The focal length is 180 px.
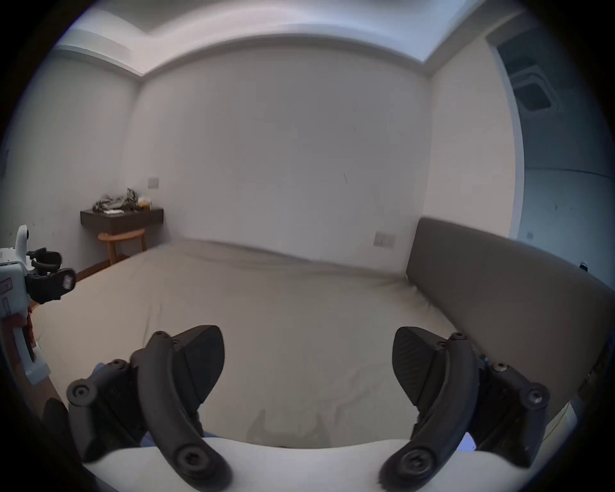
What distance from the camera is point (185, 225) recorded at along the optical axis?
4.626 ft

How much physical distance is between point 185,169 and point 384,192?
5.533ft

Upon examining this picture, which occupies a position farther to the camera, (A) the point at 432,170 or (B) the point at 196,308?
(A) the point at 432,170

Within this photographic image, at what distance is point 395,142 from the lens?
1.16 metres

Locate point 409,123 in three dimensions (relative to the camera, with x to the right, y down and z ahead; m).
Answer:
(0.826, -1.003, 1.103)

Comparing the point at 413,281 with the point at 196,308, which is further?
the point at 413,281

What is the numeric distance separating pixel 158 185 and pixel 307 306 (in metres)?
1.77

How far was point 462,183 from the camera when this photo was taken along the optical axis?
811 mm

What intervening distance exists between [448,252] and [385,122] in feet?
3.50

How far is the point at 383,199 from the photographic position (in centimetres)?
128.4

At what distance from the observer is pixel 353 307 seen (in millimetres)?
859

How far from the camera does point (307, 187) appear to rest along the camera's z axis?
1292mm

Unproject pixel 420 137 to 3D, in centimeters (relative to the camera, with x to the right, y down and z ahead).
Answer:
(92.2, -89.6, 112.7)

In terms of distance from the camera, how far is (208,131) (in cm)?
118.7

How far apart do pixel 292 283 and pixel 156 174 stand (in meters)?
1.70

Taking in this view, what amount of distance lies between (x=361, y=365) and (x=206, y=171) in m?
1.64

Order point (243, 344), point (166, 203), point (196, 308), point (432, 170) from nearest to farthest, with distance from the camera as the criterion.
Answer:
1. point (243, 344)
2. point (196, 308)
3. point (432, 170)
4. point (166, 203)

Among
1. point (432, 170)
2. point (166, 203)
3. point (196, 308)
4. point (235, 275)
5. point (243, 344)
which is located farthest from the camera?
point (166, 203)

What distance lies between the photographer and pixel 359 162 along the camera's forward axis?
1.22 meters

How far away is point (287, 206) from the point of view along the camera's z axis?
4.376 ft

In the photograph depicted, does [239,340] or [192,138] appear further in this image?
[192,138]

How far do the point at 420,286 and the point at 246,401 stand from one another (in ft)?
4.07

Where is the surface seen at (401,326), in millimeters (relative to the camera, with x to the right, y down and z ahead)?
(440, 374, 727)
